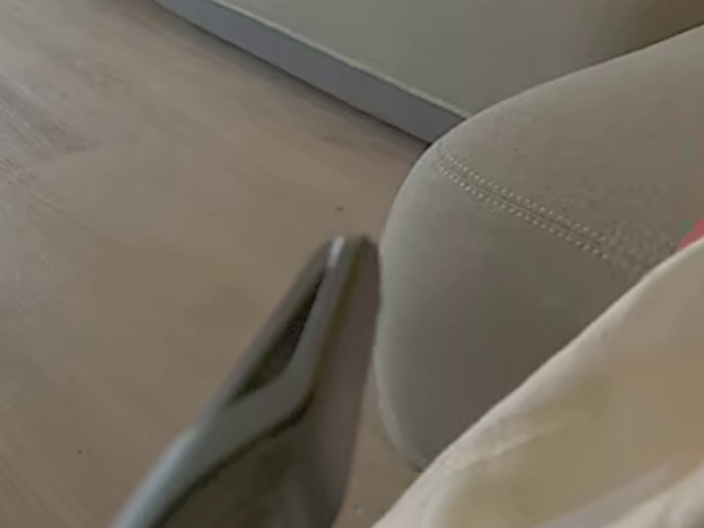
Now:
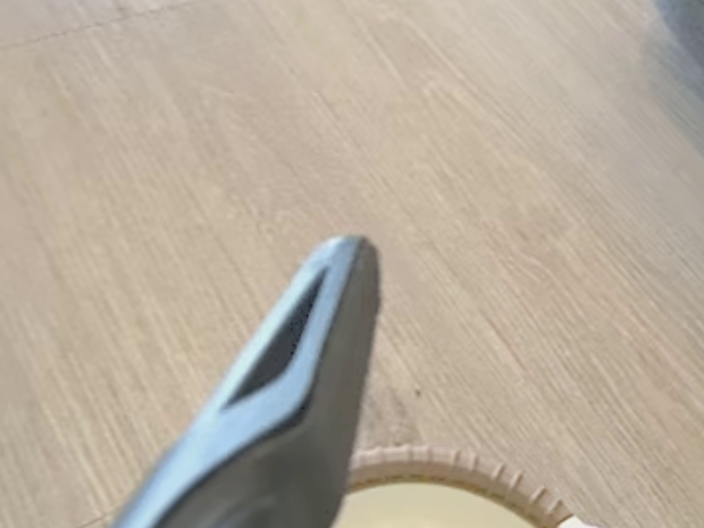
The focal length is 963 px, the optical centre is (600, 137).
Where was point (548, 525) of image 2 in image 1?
out of view
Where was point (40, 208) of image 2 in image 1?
out of view
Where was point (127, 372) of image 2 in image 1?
out of view
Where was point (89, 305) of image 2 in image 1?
out of view
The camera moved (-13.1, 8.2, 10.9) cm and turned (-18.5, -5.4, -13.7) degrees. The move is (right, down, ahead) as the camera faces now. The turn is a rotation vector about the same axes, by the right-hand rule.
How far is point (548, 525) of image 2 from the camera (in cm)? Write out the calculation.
Same point in image 1: out of view, so can't triangulate
Estimated depth ~ 31.2 cm
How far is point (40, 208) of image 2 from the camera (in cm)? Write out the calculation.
Same point in image 1: out of view, so can't triangulate
Estimated depth ~ 51.8 cm
